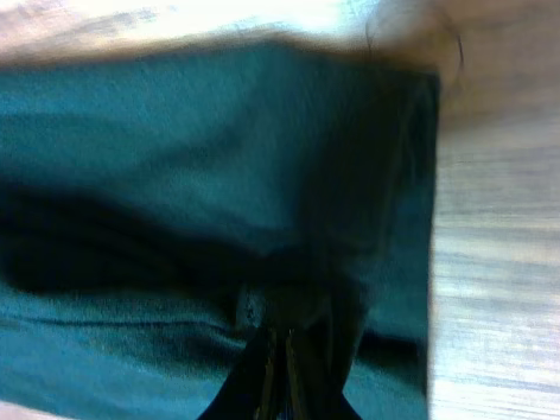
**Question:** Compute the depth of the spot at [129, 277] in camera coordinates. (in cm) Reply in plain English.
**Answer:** The camera is separated from the spot at [129, 277] by 14.5 cm.

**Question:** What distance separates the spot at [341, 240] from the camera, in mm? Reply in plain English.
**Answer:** Seen from the camera, the spot at [341, 240] lies at a depth of 113 mm.

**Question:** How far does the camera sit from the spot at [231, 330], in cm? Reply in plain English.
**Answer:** The distance from the camera to the spot at [231, 330] is 14.1 cm.

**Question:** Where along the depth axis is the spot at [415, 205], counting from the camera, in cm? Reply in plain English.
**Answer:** Along the camera's viewing axis, the spot at [415, 205] is 10.2 cm out.

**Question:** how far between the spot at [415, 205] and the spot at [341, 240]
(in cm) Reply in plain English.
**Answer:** The estimated distance from the spot at [341, 240] to the spot at [415, 205] is 2.3 cm.

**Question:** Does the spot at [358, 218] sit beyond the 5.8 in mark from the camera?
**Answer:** no

